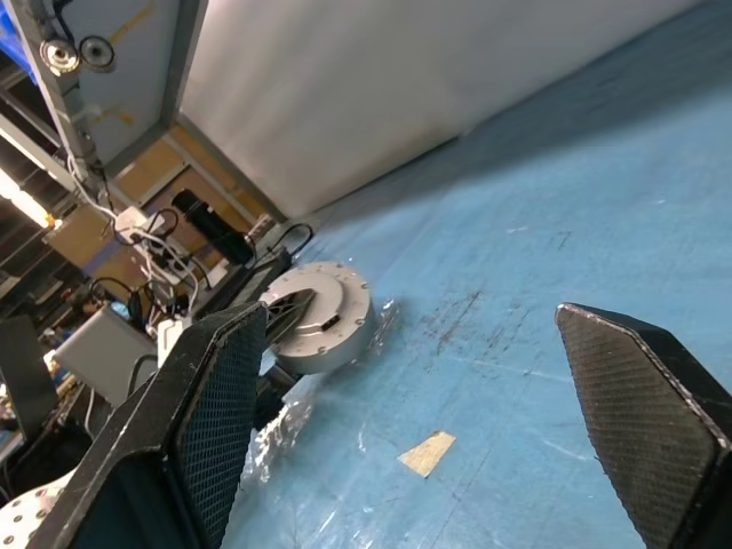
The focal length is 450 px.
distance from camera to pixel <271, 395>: 33.7 centimeters
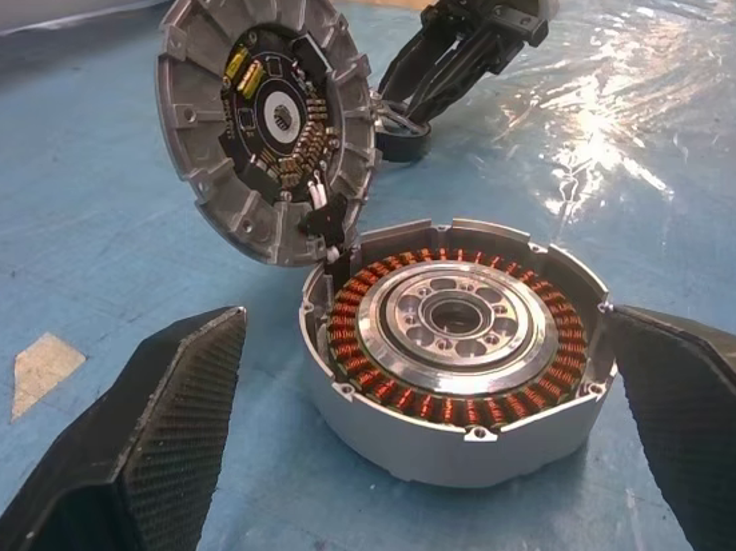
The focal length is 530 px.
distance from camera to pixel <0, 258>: 24.6 centimeters
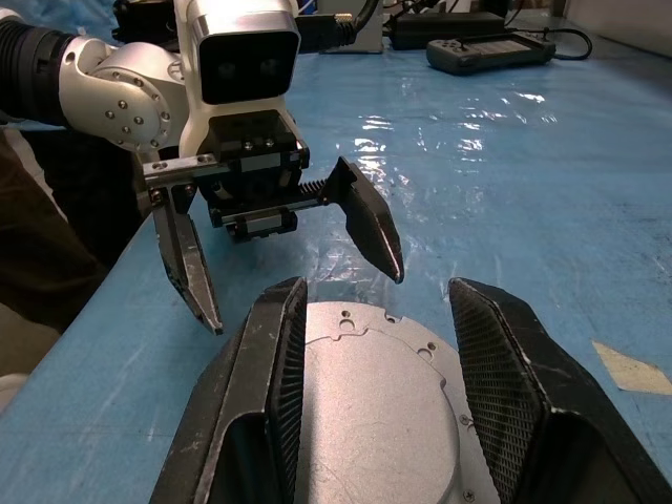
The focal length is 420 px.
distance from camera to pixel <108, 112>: 25.0 centimeters
